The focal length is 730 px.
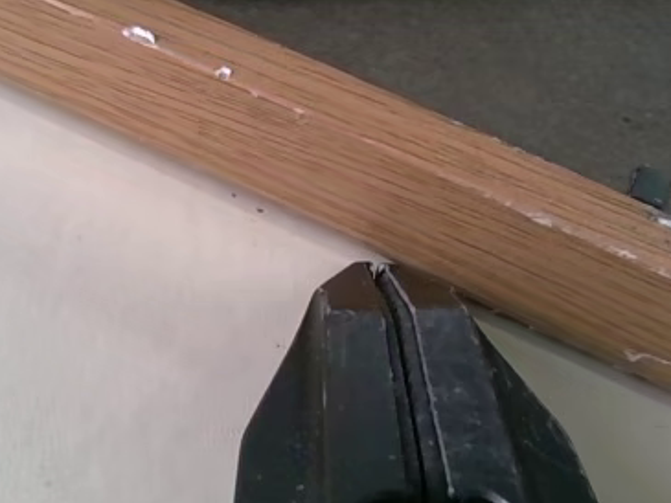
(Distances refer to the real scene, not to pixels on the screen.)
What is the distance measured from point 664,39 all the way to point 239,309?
3.12 inches

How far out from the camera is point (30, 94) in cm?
11.3

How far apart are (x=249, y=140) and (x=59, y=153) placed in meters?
0.03

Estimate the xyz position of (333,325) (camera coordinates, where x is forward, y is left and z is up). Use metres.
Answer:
(0.072, 0.000, -0.007)

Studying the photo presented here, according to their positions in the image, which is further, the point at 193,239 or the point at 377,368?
the point at 193,239

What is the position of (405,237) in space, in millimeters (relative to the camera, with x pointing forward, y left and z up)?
(98, -9, 2)

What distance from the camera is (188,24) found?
0.10 metres

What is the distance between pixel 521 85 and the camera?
0.337ft

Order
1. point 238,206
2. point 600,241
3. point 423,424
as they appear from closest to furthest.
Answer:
point 423,424, point 600,241, point 238,206

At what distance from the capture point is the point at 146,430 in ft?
0.30

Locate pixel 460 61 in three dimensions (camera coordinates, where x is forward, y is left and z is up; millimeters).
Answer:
(103, -18, 27)

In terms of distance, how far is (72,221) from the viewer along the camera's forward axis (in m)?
0.11

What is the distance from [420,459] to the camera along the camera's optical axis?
0.06 metres

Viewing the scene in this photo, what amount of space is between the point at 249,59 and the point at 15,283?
4.6cm

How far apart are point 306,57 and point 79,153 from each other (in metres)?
0.04

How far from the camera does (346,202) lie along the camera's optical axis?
0.322 ft

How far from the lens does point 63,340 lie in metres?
0.10

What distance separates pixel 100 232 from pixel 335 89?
0.135 ft

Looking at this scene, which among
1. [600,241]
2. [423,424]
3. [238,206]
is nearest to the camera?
[423,424]

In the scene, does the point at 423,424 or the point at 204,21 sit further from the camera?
the point at 204,21

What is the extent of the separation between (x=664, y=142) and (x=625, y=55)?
0.02 m

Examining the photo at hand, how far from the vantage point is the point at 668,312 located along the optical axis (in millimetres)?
90
